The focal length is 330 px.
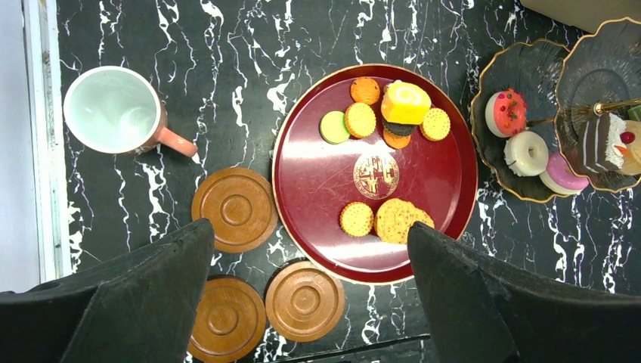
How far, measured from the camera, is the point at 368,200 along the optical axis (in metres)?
0.46

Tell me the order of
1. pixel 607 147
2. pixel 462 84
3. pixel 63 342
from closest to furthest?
pixel 63 342 → pixel 607 147 → pixel 462 84

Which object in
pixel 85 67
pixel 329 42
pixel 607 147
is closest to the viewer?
pixel 607 147

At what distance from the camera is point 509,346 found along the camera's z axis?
72mm

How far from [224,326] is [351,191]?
0.24 meters

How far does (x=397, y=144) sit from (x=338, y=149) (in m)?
0.09

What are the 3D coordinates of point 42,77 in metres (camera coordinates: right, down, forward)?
(-0.332, -0.131, 0.394)

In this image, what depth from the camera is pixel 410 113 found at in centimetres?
43.3

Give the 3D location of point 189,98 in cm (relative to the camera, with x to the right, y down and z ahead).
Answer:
(-15.9, -10.9, 41.4)

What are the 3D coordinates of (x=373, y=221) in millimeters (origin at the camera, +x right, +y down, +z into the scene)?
(80, 50, 441)

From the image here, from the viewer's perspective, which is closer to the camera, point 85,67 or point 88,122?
point 88,122

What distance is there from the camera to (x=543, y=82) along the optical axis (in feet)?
1.70

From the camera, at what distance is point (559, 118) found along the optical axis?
1.223 feet

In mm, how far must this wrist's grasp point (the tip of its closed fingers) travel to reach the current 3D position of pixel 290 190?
292

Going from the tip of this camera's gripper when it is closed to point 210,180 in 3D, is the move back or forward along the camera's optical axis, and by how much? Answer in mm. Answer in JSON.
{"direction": "forward", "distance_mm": 259}

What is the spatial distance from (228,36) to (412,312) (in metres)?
0.47

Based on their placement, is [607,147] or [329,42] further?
[329,42]

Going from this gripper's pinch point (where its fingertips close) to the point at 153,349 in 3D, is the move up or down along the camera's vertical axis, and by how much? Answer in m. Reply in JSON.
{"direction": "down", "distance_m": 0.030}

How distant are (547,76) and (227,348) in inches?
24.67

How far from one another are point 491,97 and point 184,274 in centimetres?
50.8

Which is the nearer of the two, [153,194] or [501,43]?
[153,194]

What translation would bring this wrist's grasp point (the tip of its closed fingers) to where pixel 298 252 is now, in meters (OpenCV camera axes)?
(-0.019, 0.075, 0.297)

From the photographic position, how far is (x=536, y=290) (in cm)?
6.9

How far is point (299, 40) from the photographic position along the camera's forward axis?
0.45 m

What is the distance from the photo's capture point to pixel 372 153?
1.527 feet

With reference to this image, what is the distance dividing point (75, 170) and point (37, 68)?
0.448 ft

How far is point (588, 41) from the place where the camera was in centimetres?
36.8
